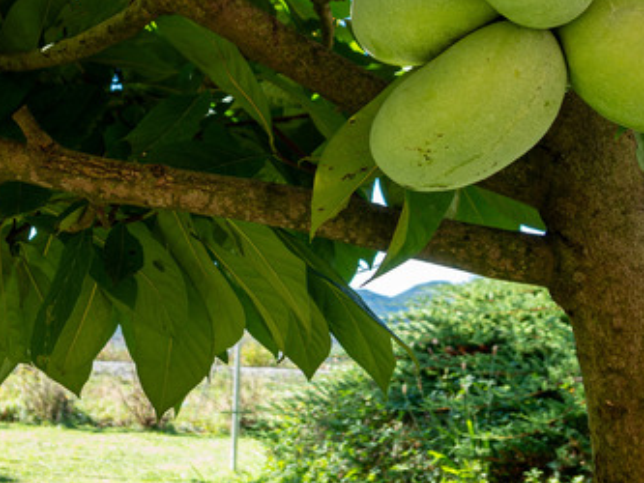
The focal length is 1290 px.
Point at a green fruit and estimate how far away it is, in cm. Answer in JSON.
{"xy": [470, 109], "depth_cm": 58.6}
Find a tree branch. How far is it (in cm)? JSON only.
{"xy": [176, 188], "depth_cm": 83.1}
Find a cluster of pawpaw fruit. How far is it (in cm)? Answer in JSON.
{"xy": [521, 29], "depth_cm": 59.5}
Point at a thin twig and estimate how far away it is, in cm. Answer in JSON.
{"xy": [76, 43], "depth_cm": 93.2}
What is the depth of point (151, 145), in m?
0.972
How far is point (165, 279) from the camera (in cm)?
105.7
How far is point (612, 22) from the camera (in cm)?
59.5
